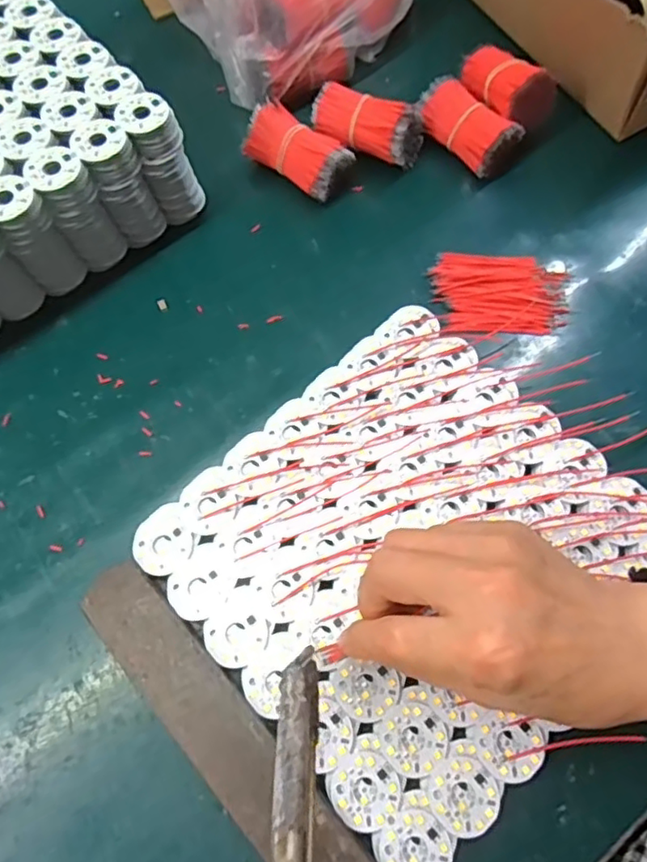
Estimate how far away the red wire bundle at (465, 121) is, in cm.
42.2
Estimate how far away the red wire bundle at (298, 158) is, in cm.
41.7
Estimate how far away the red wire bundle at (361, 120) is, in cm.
42.4
